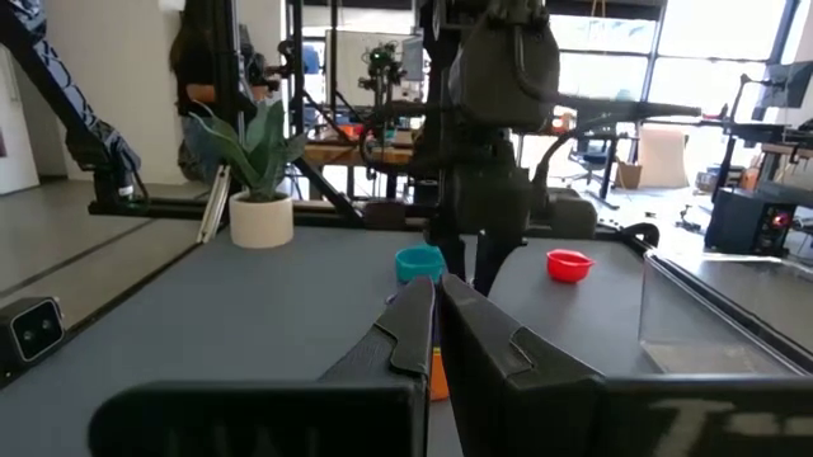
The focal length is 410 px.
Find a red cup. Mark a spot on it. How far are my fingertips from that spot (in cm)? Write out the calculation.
Where the fingertips would meet: at (445, 296), depth ≈ 10.9 cm
Red cup: at (568, 264), depth ≈ 56.5 cm
Ahead = object depth - fingertip depth = 56.5 - 10.9 = 45.6 cm
Right of the fingertips ≈ 21.3 cm
Down from the fingertips ≈ 3.4 cm
Distance = √(ahead² + right² + down²) = √(45.6² + 21.3² + 3.4²) = 50.4 cm
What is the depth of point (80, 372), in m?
0.345
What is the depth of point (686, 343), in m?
0.424
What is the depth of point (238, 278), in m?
0.544
